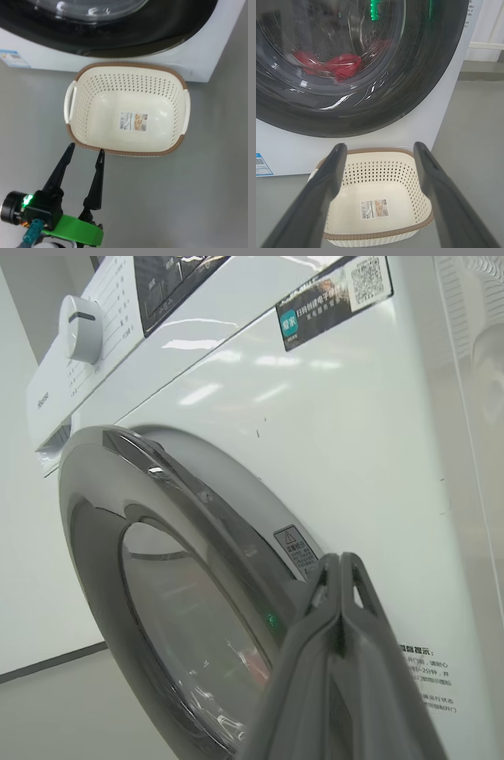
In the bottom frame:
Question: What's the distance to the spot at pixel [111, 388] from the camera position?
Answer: 31.3 cm, roughly.

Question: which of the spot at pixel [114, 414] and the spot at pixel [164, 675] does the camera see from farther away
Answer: It would be the spot at pixel [164, 675].

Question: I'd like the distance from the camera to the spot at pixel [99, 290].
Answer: Roughly 29.4 cm.

